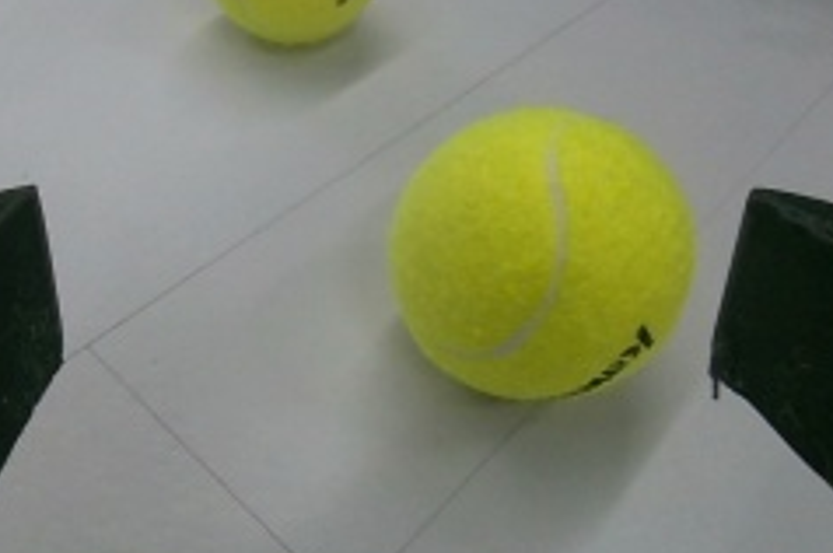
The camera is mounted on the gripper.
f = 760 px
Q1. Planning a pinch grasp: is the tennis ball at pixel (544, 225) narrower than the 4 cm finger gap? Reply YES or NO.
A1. NO.

